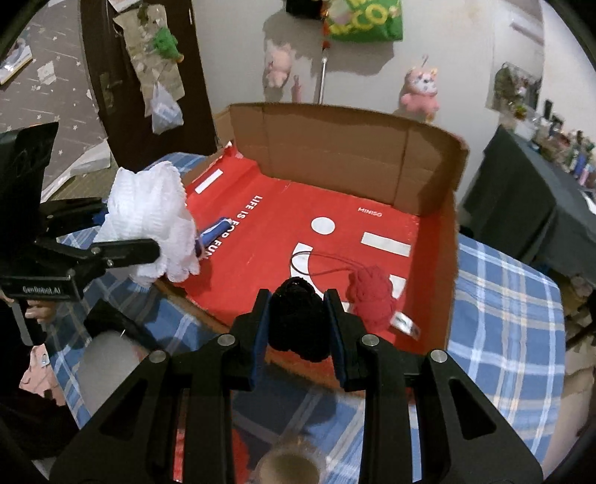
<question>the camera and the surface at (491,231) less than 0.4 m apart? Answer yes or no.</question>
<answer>no</answer>
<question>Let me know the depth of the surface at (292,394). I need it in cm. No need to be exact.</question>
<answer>It's 17 cm away.</answer>
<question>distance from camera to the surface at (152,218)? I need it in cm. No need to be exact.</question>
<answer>13 cm, roughly.</answer>
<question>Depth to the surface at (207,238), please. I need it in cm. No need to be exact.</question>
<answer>The surface at (207,238) sits about 29 cm away.</answer>
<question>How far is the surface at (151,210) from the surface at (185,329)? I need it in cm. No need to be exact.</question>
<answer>Estimated: 15 cm.</answer>
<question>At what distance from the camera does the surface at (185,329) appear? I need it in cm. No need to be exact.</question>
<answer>It's about 21 cm away.</answer>
